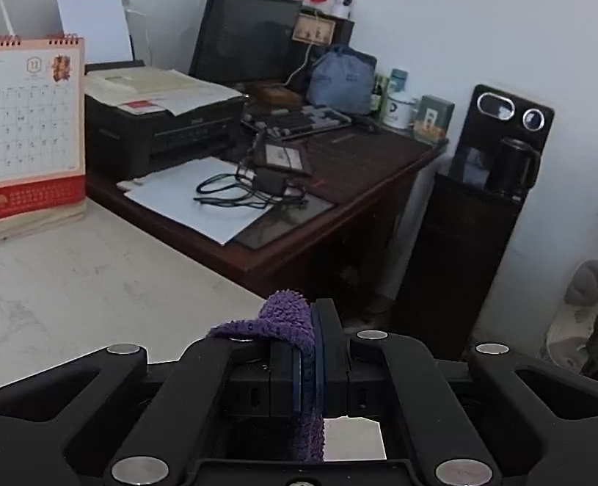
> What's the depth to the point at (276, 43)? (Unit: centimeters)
177.9 centimeters
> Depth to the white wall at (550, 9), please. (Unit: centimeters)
165.9 centimeters
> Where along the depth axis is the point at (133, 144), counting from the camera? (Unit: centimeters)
96.8 centimeters
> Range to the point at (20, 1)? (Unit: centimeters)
101.4 centimeters
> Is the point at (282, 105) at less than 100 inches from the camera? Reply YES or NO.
YES
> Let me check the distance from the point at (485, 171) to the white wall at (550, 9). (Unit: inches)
24.9 inches
